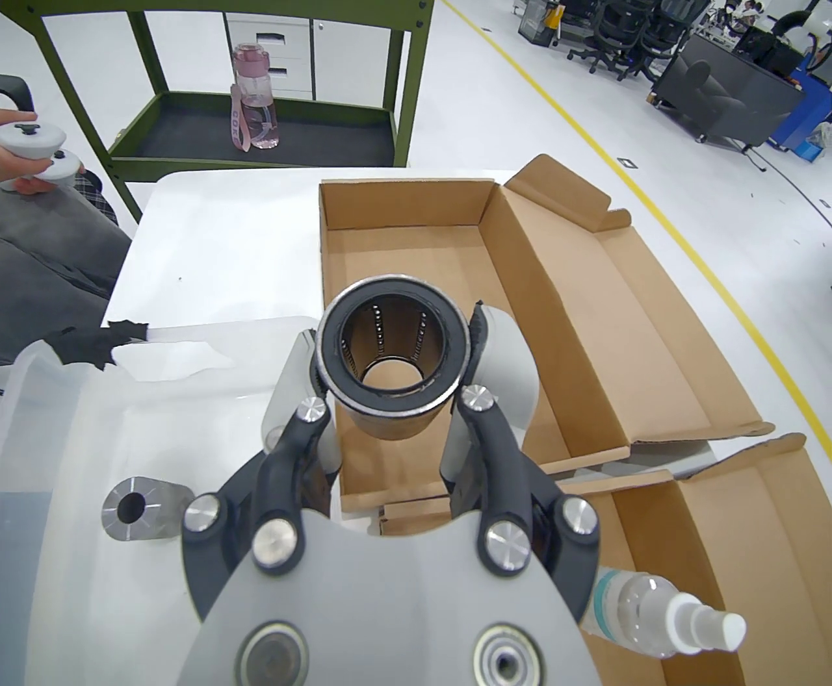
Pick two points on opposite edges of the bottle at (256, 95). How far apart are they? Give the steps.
Physical size ≈ 7.2 cm
Edges: (240, 98), (271, 94)
Size in pixels = √((271 - 240)² + (98 - 94)²) = 31 px
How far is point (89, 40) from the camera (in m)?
2.18
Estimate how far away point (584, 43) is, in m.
3.06
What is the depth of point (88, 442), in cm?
24.1
